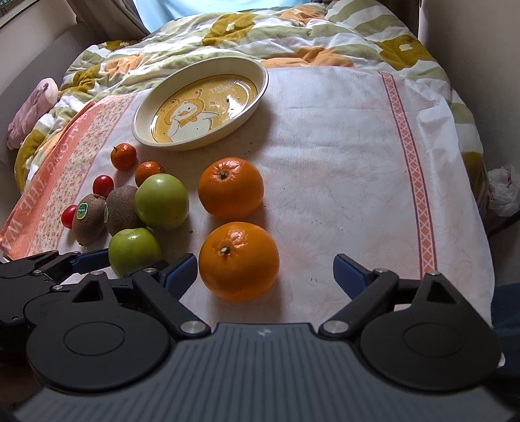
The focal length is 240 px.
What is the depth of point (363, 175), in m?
0.229
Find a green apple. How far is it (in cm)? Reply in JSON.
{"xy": [134, 248], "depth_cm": 19.0}
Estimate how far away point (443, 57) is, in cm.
74.0
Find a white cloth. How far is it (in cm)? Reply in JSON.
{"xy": [324, 134], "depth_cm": 26.5}
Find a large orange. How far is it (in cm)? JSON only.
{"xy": [239, 258], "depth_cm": 16.1}
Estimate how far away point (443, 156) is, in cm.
19.6
